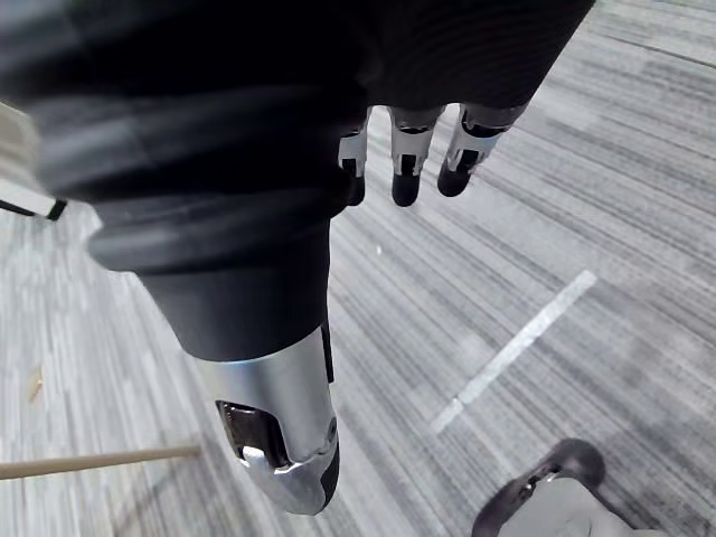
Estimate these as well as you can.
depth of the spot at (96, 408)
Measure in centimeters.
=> 103.0 centimeters
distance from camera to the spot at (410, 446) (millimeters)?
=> 517 millimeters
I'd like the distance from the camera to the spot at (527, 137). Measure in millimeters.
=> 589 millimeters
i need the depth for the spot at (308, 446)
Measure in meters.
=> 0.072 meters
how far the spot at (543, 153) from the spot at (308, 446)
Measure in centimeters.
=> 64.6 centimeters
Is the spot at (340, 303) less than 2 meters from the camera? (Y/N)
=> Y
